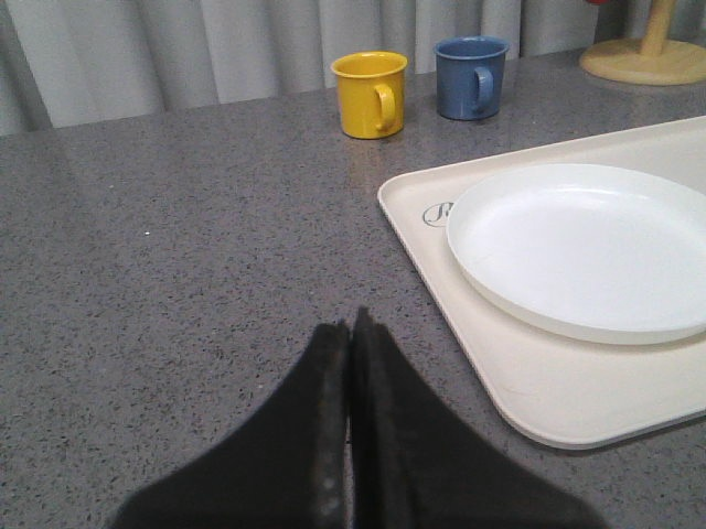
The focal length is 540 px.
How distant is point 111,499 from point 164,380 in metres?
0.070

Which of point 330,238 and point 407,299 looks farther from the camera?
point 330,238

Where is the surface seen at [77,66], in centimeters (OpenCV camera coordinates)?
(-31.8, -20.0, 62.8)

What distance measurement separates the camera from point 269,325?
0.338m

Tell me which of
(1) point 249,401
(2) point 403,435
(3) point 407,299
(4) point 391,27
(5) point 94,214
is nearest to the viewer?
(2) point 403,435

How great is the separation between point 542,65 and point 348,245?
0.470 metres

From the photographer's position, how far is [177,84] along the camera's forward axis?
2.225 feet

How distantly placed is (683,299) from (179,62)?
0.588 meters

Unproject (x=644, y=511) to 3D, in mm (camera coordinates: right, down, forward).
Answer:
(120, 113, 225)

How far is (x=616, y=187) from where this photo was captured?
422mm

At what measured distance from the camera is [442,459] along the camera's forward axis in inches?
2.73

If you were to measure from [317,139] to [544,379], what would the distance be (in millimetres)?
369

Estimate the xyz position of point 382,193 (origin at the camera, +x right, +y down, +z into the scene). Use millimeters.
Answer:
(23, -38, 441)

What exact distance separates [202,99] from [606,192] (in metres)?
0.493

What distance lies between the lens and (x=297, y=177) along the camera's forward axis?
0.503 metres

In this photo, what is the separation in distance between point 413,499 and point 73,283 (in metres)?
0.390

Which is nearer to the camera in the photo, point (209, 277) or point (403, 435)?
point (403, 435)

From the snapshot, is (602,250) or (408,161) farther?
(408,161)

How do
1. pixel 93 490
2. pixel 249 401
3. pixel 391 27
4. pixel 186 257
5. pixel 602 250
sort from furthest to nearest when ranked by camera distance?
pixel 391 27 → pixel 186 257 → pixel 602 250 → pixel 249 401 → pixel 93 490

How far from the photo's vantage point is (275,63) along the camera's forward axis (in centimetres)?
68.1

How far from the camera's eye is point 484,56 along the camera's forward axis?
0.539m

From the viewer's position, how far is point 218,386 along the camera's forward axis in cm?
30.0

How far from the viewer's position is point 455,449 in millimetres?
72
